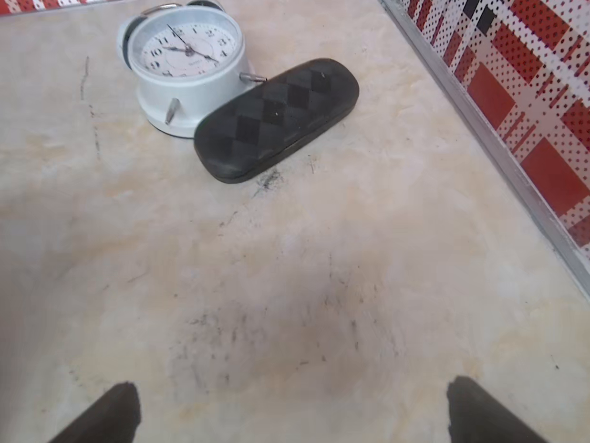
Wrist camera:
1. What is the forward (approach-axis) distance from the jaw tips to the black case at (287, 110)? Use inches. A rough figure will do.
Roughly 9 in
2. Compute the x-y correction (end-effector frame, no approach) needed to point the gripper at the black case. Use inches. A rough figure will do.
Left: 0 in and up: 2 in
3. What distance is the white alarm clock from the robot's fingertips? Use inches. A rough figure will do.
Roughly 12 in
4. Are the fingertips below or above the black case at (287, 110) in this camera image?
Below
